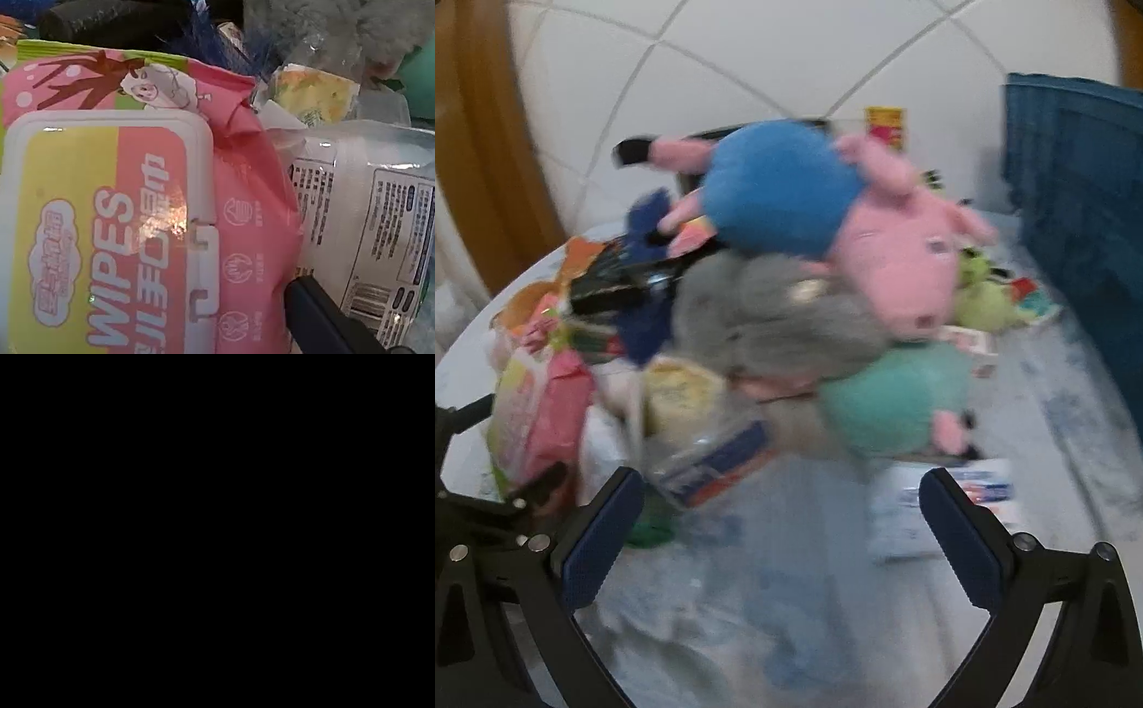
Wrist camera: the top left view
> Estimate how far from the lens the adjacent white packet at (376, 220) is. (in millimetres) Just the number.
122
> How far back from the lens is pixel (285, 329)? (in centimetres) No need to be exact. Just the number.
11
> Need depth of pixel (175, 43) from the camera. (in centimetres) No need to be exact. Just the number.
18
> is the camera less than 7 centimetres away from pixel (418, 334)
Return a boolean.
false
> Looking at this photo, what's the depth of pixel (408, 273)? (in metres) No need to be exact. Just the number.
0.12
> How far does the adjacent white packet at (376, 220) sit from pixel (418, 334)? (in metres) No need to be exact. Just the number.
0.08
